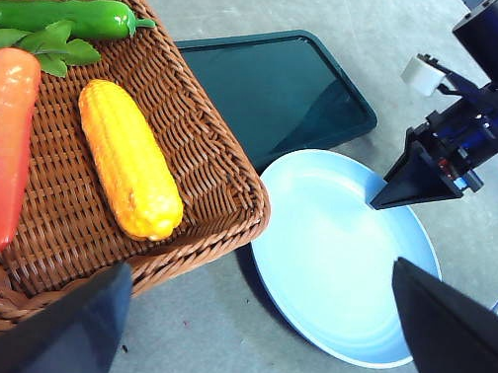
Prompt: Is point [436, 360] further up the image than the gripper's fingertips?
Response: Nope

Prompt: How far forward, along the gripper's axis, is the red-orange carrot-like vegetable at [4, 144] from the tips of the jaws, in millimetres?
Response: About 165 millimetres

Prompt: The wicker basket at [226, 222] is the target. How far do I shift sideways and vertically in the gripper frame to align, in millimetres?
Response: Left: 27 millimetres / down: 80 millimetres

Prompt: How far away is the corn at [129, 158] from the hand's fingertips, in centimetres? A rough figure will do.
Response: About 21 centimetres

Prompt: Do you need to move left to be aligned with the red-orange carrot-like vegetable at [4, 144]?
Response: Yep

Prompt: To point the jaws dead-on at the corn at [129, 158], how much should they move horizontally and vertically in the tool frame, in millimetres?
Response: Left: 91 millimetres / down: 32 millimetres

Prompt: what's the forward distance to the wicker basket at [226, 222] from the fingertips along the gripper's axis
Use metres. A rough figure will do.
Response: About 0.18 metres

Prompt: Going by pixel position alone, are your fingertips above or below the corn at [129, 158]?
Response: Below

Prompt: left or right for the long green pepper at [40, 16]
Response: Left

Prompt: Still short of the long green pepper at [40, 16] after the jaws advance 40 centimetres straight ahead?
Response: Nope

